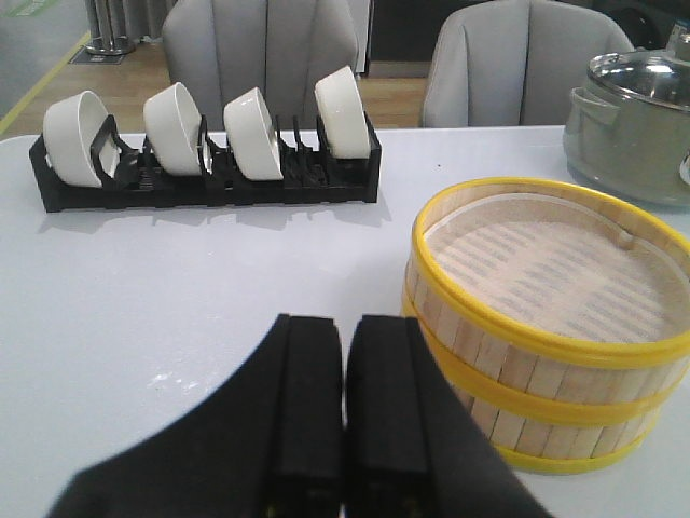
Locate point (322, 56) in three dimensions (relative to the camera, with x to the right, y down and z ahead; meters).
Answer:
(-0.060, -0.467, 1.389)

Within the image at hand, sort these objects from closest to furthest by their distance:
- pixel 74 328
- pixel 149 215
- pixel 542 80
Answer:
1. pixel 74 328
2. pixel 149 215
3. pixel 542 80

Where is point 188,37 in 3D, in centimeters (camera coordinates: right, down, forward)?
(-40.1, -50.2, 135.2)

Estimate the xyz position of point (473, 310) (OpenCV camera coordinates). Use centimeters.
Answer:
(8.3, 4.9, 34.4)

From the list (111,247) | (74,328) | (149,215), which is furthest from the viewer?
(149,215)

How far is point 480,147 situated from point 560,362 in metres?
0.579

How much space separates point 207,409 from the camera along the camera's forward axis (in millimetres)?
78

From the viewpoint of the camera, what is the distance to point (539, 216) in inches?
19.63

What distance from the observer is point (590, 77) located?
0.721m

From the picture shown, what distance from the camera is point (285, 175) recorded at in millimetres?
686

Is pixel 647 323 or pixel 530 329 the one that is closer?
pixel 530 329

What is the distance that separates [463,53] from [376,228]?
0.542m

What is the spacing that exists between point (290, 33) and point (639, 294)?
1224 mm

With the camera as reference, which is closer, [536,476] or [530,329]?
[530,329]

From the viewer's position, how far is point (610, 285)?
1.407ft

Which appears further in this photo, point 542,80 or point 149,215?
point 542,80

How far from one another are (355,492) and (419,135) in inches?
33.16

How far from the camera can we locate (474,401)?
38.1 centimetres

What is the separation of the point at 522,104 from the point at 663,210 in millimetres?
456

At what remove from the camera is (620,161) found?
69.4cm

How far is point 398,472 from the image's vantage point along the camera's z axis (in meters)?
0.072

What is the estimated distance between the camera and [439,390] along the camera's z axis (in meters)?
0.089

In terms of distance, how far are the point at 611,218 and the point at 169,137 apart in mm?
477
